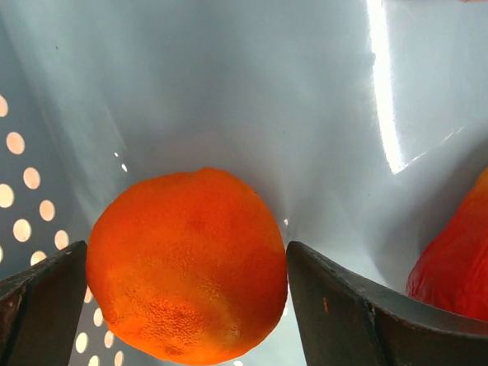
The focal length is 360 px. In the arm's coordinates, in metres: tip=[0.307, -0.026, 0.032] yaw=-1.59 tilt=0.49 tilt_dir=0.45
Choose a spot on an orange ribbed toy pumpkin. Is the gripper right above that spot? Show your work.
Orange ribbed toy pumpkin: at (477, 276)
Spot straight below the gripper: (187, 249)
Gap right in the picture ≈ 0.095 m
Gap up in the picture ≈ 0.018 m, after correcting for the viewing angle (in raw pixels, the point is below the landing spot)
Picture right, in the arm's axes = (cos(yaw), sin(yaw)) = (cos(-1.59), sin(-1.59)) = (-0.019, -1.000)
Picture up, in the arm's axes = (-sin(yaw), cos(yaw)) = (1.000, -0.019)
Move = gap right × picture right + gap up × picture up = 0.095 × (-0.019, -1.000) + 0.018 × (1.000, -0.019) = (0.016, -0.095) m
Goal = tip + move = (0.307, -0.026) + (0.016, -0.095) = (0.323, -0.121) m
Length of the move = √(0.016² + (-0.095)²) = 0.096 m
Lined up (within 0.02 m)? 0.096 ≥ 0.02, so no
